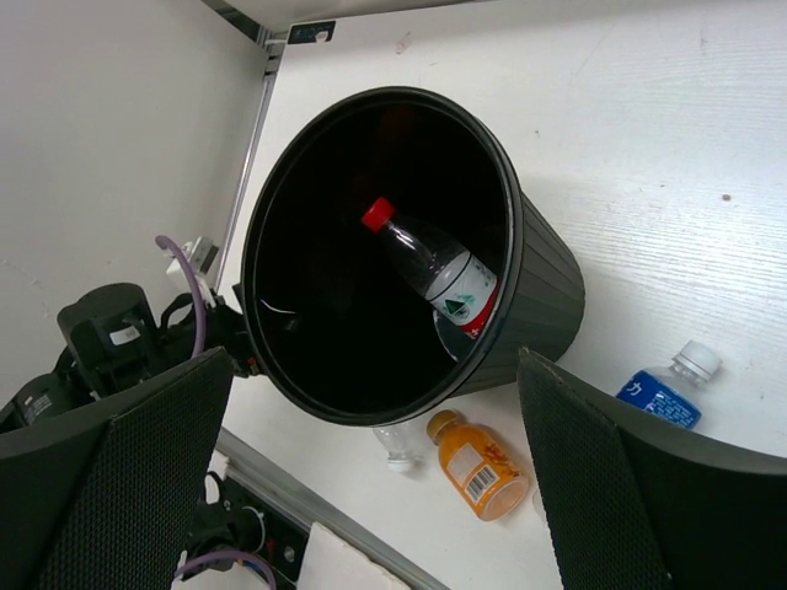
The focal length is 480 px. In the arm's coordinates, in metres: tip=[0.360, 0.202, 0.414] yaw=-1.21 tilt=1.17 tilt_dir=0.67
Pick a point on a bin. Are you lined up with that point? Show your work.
Bin: pixel (346, 338)
Where the gripper would land if lowered vertically: (622, 380)
Offset right in the picture ≈ -0.202 m
Offset up in the picture ≈ 0.036 m
Picture right, in the arm's axes = (cos(yaw), sin(yaw)) = (cos(-1.21), sin(-1.21)) = (0.353, -0.936)
Picture up, in the arm's axes = (-sin(yaw), cos(yaw)) = (0.936, 0.353)
Move = offset right × picture right + offset up × picture up = -0.202 × (0.353, -0.936) + 0.036 × (0.936, 0.353) = (-0.038, 0.202) m
New position = tip + move = (0.360, 0.202) + (-0.038, 0.202) = (0.322, 0.404) m
Length of the move = √((-0.038)² + 0.202²) = 0.206 m
Lined up (within 0.02 m)? 0.206 ≥ 0.02, so no
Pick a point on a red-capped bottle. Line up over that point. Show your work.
Red-capped bottle: pixel (435, 264)
Where the gripper would land if lowered vertically: (622, 380)
Offset right in the picture ≈ -0.129 m
Offset up in the picture ≈ 0.104 m
Picture right, in the arm's axes = (cos(yaw), sin(yaw)) = (cos(-1.21), sin(-1.21)) = (0.353, -0.936)
Picture up, in the arm's axes = (-sin(yaw), cos(yaw)) = (0.936, 0.353)
Move = offset right × picture right + offset up × picture up = -0.129 × (0.353, -0.936) + 0.104 × (0.936, 0.353) = (0.052, 0.157) m
New position = tip + move = (0.360, 0.202) + (0.052, 0.157) = (0.412, 0.359) m
Length of the move = √(0.052² + 0.157²) = 0.165 m
Lined up to begin with (within 0.02 m)? 0.165 ≥ 0.02, so no
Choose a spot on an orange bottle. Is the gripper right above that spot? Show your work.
Orange bottle: pixel (490, 482)
Where the gripper would land if lowered vertically: (622, 380)
Offset right in the picture ≈ -0.115 m
Offset up in the picture ≈ -0.099 m
Picture right, in the arm's axes = (cos(yaw), sin(yaw)) = (cos(-1.21), sin(-1.21)) = (0.353, -0.936)
Picture up, in the arm's axes = (-sin(yaw), cos(yaw)) = (0.936, 0.353)
Move = offset right × picture right + offset up × picture up = -0.115 × (0.353, -0.936) + (-0.099) × (0.936, 0.353) = (-0.133, 0.073) m
New position = tip + move = (0.360, 0.202) + (-0.133, 0.073) = (0.227, 0.275) m
Length of the move = √((-0.133)² + 0.073²) = 0.152 m
Lined up (within 0.02 m)? 0.152 ≥ 0.02, so no
